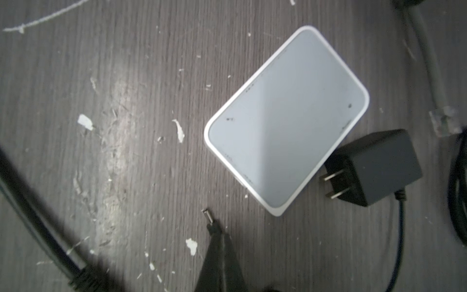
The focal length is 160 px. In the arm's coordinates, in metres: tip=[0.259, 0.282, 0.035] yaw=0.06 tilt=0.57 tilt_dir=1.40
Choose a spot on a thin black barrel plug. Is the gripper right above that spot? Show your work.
Thin black barrel plug: pixel (208, 218)
Where the gripper would land: (217, 226)
Offset right in the image ≈ -0.007 m
Offset up in the image ≈ 0.005 m
Image right, in the arm's axes = (cos(yaw), sin(yaw)) = (cos(0.06), sin(0.06)) = (0.998, 0.060)
Image up, in the arm's axes = (-sin(yaw), cos(yaw)) = (-0.060, 0.998)
Move = offset right * image right + offset up * image up = -0.007 * (0.998, 0.060) + 0.005 * (-0.060, 0.998) = (-0.007, 0.005) m
New position = tip + move = (0.259, 0.282) + (-0.007, 0.005) = (0.252, 0.287) m
Length of the move = sqrt((-0.007)^2 + 0.005^2) = 0.009 m
Lined up (within 0.02 m)? 0.009 < 0.02, so yes
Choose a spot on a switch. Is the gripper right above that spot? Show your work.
Switch: pixel (285, 118)
Where the gripper would land: (217, 226)
Offset right in the image ≈ 0.052 m
Offset up in the image ≈ 0.073 m
Image right, in the arm's axes = (cos(yaw), sin(yaw)) = (cos(0.06), sin(0.06)) = (0.998, 0.060)
Image up, in the arm's axes = (-sin(yaw), cos(yaw)) = (-0.060, 0.998)
Move = offset right * image right + offset up * image up = 0.052 * (0.998, 0.060) + 0.073 * (-0.060, 0.998) = (0.048, 0.076) m
New position = tip + move = (0.259, 0.282) + (0.048, 0.076) = (0.307, 0.358) m
Length of the move = sqrt(0.048^2 + 0.076^2) = 0.090 m
Lined up (within 0.02 m)? 0.090 >= 0.02, so no
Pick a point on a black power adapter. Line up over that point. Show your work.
Black power adapter: pixel (376, 166)
Where the gripper would land: (217, 226)
Offset right in the image ≈ 0.103 m
Offset up in the image ≈ 0.039 m
Image right, in the arm's axes = (cos(yaw), sin(yaw)) = (cos(0.06), sin(0.06)) = (0.998, 0.060)
Image up, in the arm's axes = (-sin(yaw), cos(yaw)) = (-0.060, 0.998)
Move = offset right * image right + offset up * image up = 0.103 * (0.998, 0.060) + 0.039 * (-0.060, 0.998) = (0.100, 0.045) m
New position = tip + move = (0.259, 0.282) + (0.100, 0.045) = (0.359, 0.327) m
Length of the move = sqrt(0.100^2 + 0.045^2) = 0.110 m
Lined up to begin with (within 0.02 m)? 0.110 >= 0.02, so no
